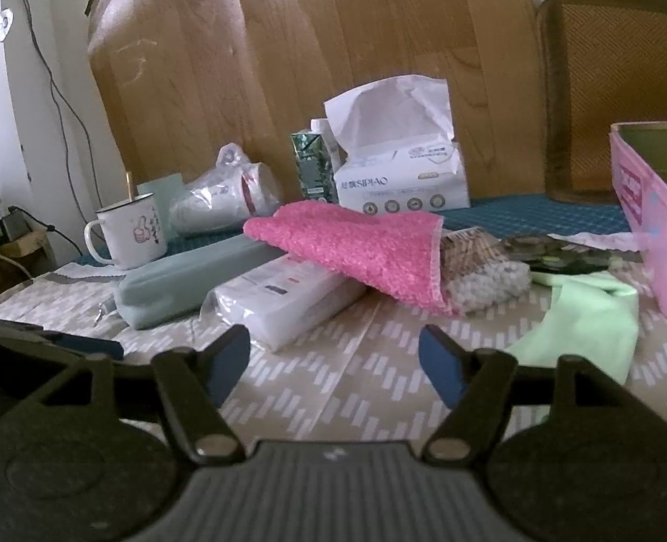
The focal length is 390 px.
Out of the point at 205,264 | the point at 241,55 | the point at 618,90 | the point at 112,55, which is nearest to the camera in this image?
the point at 205,264

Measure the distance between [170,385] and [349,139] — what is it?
386 mm

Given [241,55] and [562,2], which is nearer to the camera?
[562,2]

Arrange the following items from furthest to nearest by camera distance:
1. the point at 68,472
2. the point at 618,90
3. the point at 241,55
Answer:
the point at 241,55 → the point at 618,90 → the point at 68,472

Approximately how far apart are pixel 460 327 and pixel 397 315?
4.1cm

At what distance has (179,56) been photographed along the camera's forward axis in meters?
0.546

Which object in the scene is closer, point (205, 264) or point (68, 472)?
point (68, 472)

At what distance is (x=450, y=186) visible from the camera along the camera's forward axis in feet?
1.245

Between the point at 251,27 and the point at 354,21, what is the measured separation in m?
0.161

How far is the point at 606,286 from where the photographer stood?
18.3 centimetres

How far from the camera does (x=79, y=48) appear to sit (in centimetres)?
61.3

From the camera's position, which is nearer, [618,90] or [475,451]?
[475,451]

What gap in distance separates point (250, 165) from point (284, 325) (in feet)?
1.121

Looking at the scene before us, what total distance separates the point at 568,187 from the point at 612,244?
0.196 meters

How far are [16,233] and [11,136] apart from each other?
0.207 meters

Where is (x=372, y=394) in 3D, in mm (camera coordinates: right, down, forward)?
(18, 57, 173)

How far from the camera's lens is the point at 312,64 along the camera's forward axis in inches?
18.70

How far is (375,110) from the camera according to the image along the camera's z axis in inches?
15.33

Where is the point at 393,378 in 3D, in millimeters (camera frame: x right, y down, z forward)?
(28, 51, 180)

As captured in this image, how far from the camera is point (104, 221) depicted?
0.405 metres

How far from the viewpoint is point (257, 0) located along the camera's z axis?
0.458 metres

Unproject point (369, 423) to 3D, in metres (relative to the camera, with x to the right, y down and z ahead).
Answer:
(0.015, 0.065, 0.157)

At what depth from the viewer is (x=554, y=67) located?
36.1 centimetres
